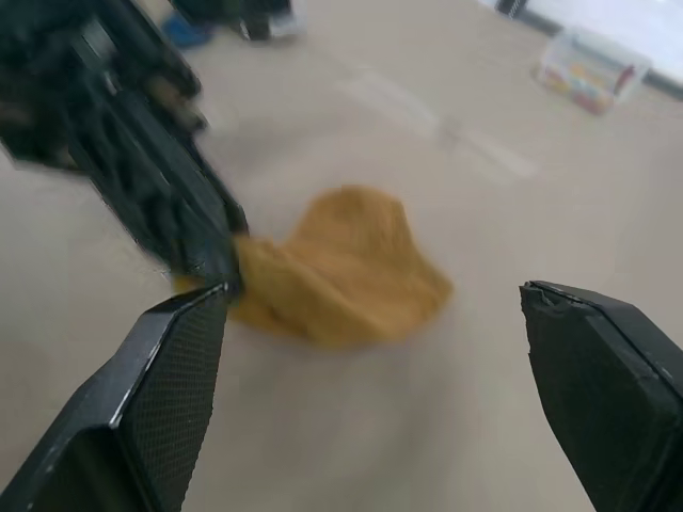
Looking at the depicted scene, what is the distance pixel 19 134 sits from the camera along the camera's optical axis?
0.13m

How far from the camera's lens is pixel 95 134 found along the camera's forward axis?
0.402 feet

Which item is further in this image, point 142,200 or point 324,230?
point 324,230

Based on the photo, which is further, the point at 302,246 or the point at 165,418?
the point at 302,246

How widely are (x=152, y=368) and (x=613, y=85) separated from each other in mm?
566

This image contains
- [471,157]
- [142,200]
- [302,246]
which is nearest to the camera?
[142,200]

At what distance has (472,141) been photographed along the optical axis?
0.35 metres

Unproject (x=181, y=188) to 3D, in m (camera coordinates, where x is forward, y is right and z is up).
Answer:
(0.119, -0.044, 0.019)

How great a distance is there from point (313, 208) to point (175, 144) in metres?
0.09

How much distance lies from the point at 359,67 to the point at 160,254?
1.087ft

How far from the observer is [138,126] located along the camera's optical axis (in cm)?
12.3

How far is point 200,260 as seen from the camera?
0.12m

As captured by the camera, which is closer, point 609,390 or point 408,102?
point 609,390

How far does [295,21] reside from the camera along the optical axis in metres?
0.39

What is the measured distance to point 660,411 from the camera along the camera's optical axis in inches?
2.26

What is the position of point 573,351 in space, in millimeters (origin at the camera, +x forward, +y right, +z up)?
(76, 43, -17)

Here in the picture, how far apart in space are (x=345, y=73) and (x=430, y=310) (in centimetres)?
25.9

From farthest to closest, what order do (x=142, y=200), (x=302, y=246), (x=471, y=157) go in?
(x=471, y=157), (x=302, y=246), (x=142, y=200)

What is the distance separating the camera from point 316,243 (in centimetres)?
20.2

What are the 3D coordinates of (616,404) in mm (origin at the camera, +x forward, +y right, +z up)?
(64, 43, -23)

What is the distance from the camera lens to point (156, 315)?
0.07 metres

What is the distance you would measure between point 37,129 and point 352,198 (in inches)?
5.20
